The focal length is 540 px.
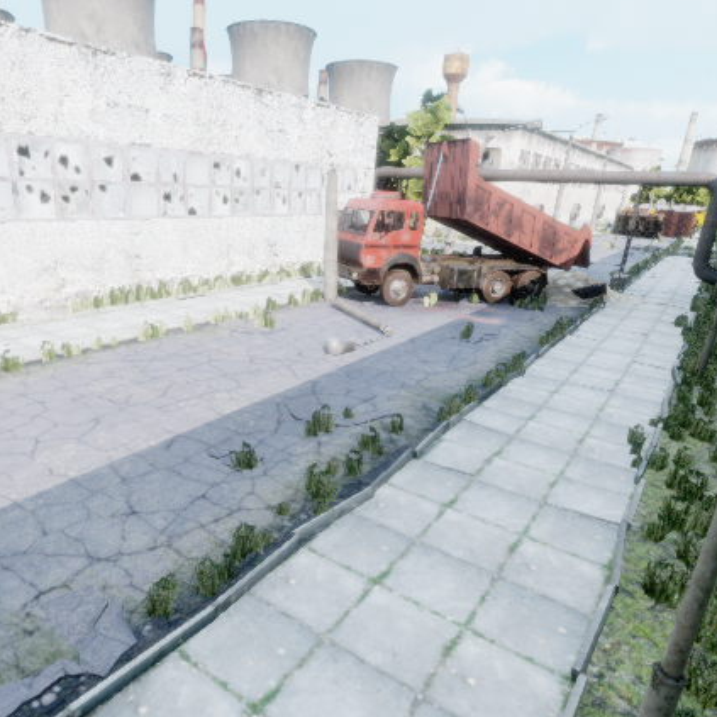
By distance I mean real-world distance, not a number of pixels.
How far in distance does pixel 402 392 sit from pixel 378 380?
0.82 meters

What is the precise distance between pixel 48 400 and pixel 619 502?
386 inches

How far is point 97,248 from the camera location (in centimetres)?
1786

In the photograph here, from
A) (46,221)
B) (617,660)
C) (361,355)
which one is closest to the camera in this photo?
(617,660)

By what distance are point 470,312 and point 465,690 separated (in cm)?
1671

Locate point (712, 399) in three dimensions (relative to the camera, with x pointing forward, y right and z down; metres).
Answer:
(12.29, 7.29, 0.89)

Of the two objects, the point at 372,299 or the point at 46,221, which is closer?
the point at 46,221

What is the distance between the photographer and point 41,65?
15.2 meters

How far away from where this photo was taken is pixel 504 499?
7964 millimetres

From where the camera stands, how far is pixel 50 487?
6996 millimetres

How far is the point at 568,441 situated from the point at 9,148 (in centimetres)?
1645

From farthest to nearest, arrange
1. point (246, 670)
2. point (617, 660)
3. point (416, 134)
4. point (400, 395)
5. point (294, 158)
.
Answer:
point (416, 134) → point (294, 158) → point (400, 395) → point (617, 660) → point (246, 670)

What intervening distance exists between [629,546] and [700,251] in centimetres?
2332

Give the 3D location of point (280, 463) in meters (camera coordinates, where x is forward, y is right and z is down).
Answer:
(8.30, -1.24, 1.65)

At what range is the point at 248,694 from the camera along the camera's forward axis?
4.41 m

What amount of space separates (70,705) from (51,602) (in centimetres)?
141

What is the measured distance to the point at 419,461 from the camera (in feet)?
28.9

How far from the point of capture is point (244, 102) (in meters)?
22.5

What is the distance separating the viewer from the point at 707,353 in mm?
14077

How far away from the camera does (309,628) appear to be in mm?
5195

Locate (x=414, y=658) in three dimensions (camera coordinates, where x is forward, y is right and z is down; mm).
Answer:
(5016, 496, 2788)

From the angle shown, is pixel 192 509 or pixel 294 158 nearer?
pixel 192 509

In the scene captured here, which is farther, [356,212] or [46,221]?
[356,212]
